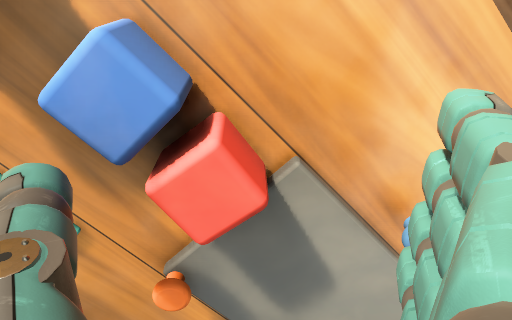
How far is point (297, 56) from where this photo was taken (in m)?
0.21

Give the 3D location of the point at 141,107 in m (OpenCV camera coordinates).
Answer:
(-0.052, -0.024, 0.165)

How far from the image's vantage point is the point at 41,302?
0.09 m

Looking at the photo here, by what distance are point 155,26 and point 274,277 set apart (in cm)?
18.4

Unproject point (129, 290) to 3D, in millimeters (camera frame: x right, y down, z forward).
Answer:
(-98, 101, 282)

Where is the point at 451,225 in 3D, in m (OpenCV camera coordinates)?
(0.064, 0.022, 0.119)

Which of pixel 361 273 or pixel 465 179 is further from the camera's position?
pixel 361 273

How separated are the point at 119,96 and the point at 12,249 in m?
0.08

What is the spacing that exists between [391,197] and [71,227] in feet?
0.65

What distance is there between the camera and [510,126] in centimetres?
10.8

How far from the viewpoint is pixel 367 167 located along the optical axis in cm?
23.9

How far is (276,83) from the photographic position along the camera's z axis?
212 mm

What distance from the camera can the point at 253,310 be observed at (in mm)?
278

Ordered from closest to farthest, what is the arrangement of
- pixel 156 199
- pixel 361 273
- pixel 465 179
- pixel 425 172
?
pixel 465 179, pixel 425 172, pixel 156 199, pixel 361 273

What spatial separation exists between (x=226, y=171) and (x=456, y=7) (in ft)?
0.50

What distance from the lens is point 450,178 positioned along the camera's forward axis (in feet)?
0.48

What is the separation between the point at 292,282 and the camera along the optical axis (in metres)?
0.27

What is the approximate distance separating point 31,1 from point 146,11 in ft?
0.19

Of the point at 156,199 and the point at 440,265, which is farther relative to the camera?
the point at 156,199

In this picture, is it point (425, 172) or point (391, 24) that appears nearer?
point (425, 172)

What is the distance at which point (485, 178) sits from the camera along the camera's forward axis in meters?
0.08

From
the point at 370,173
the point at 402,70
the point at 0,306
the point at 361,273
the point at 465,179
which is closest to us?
the point at 0,306

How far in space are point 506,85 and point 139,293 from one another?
29.0 cm
